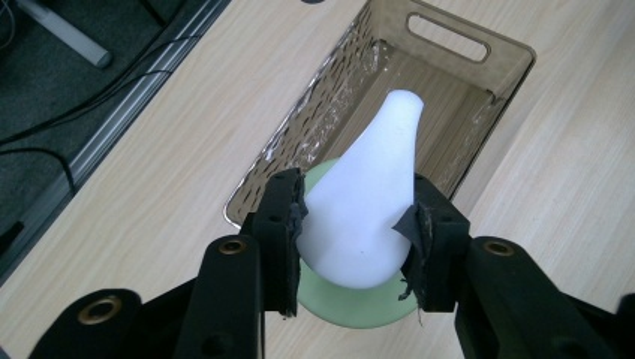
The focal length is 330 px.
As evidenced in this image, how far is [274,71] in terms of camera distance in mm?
387

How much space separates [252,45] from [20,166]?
125.6cm

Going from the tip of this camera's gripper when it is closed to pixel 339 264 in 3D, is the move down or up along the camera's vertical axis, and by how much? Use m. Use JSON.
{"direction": "down", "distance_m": 0.018}

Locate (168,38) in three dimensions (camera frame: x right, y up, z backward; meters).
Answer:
(-0.551, 0.524, -1.193)

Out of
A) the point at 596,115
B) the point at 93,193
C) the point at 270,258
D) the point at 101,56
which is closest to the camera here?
the point at 270,258

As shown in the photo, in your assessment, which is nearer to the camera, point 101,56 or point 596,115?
point 596,115

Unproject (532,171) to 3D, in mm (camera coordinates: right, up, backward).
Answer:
(214, 9, -321)

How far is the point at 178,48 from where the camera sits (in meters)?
1.18

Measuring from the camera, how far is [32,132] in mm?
1188

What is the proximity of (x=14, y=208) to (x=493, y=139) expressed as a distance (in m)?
1.48

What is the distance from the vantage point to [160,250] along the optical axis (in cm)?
35.7

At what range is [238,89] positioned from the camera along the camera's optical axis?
1.274 feet

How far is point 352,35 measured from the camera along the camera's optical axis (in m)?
0.31

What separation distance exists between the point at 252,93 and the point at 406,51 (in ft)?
0.60

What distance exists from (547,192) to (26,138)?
1.57 metres

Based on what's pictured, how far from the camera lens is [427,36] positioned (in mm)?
369

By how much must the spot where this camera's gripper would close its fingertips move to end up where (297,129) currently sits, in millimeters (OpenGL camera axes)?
(-30, 57, -207)

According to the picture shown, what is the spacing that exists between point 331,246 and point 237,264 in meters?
0.04

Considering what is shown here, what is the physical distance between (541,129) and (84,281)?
0.52m

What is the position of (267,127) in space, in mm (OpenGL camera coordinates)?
(-57, 59, -372)

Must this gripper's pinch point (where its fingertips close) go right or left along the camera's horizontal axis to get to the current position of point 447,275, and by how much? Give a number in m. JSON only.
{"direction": "right", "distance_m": 0.022}

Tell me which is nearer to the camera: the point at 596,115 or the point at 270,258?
the point at 270,258

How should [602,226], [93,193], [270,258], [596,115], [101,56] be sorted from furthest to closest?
1. [101,56]
2. [93,193]
3. [596,115]
4. [602,226]
5. [270,258]

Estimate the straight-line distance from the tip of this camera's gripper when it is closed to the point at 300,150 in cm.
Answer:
24.6

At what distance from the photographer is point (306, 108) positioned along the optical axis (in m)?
0.31

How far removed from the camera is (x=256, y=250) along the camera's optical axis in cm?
6.9
